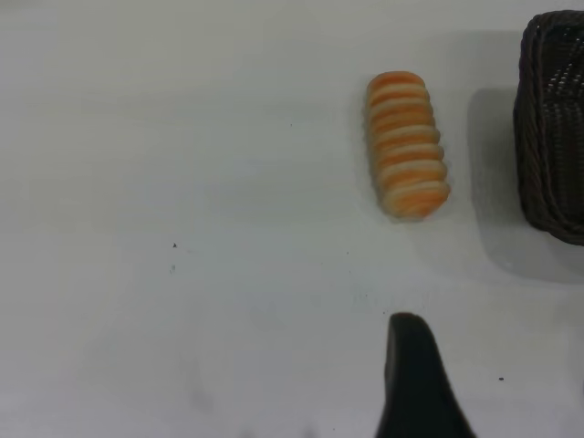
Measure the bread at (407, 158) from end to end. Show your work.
Actual size: about 14.5 cm
Edges: (391, 72), (418, 217)
Apparent size = sqrt((418 - 391)^2 + (217 - 72)^2) = 147 px
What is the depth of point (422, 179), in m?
0.49
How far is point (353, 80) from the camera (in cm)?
57.7
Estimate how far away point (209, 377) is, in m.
0.46
